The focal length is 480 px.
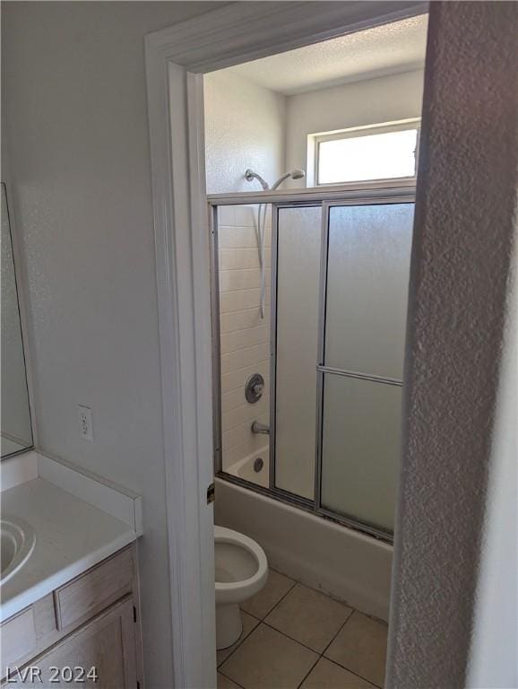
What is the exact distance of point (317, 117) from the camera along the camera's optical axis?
292 centimetres

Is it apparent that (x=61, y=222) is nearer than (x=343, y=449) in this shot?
Yes

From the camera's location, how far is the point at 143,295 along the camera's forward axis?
4.28 feet

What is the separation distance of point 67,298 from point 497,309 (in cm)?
132

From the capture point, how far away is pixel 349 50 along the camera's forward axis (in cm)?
229

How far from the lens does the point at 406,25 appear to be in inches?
79.2

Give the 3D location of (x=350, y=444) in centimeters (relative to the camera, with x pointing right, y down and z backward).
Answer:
(44, 47, -229)

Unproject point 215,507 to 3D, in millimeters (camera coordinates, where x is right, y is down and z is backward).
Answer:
(-235, 878, -2613)

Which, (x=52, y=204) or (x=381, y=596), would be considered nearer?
(x=52, y=204)

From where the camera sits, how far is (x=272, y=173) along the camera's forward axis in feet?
9.81

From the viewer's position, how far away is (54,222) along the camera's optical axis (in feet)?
4.84

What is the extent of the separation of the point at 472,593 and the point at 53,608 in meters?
1.13

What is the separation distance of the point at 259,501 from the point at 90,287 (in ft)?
4.90

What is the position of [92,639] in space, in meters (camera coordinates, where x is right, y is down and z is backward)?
(-0.47, 0.83, -1.37)

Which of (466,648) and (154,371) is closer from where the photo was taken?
(466,648)

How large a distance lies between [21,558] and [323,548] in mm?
1396

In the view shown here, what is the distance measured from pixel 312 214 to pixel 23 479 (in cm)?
175

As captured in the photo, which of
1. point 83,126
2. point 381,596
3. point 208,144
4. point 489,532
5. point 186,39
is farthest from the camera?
point 208,144

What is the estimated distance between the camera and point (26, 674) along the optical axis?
1221 mm

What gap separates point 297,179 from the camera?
3.03 meters

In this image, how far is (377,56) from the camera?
94.1 inches

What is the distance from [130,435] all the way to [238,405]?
4.74 feet

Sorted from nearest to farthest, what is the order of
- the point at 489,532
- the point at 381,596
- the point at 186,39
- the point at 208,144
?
the point at 489,532
the point at 186,39
the point at 381,596
the point at 208,144
